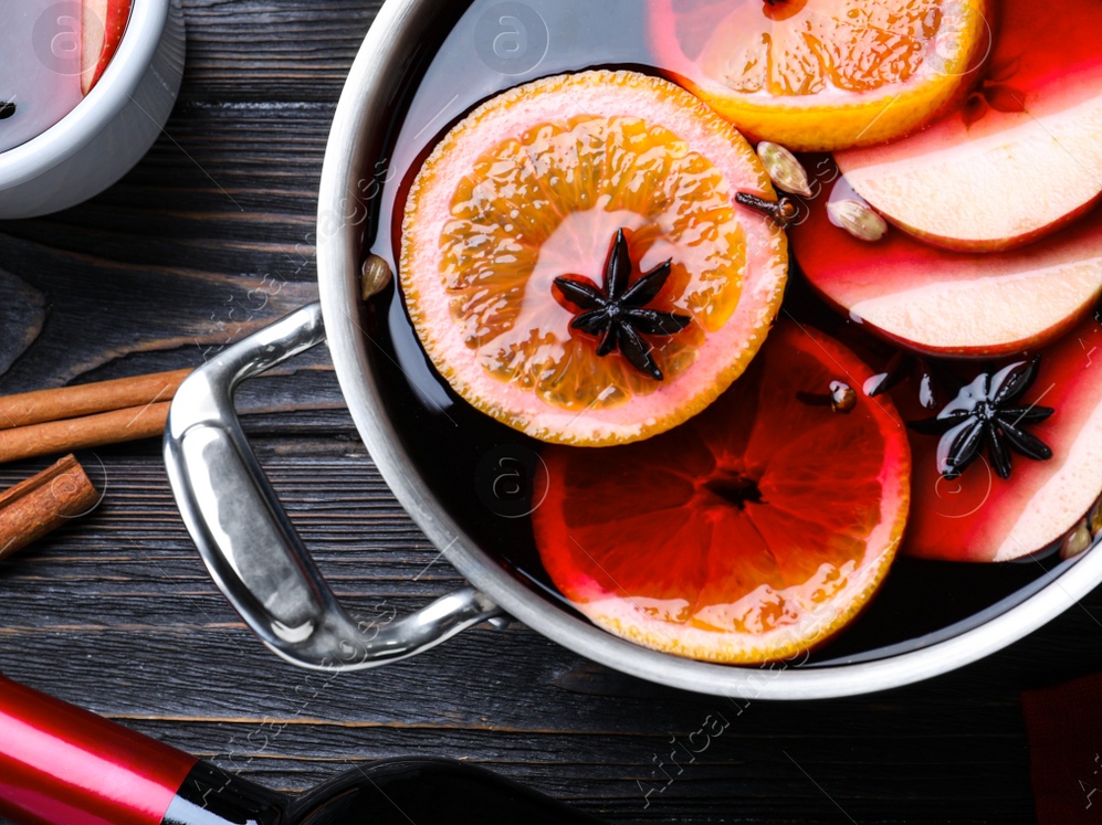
i need the depth for the star anise located at <988, 422>
In centimeters, please. Roughly is fine. Write numbers in words.
thirty centimetres
What's the 3D distance the surface at <654, 420> to the orange slice located at <567, 224>? In centimeters, please. Roughly is fine. Write numbers in words.
four centimetres
How far is the apple slice located at <959, 283> from where the picture was taken? In centimeters, please. Roughly is fine. Write numbers in words.
thirty centimetres
What's the distance from my viewpoint to the orange slice located at <567, 224>? In centimeters, please. Roughly is fine. Write numbers in words.
thirty centimetres
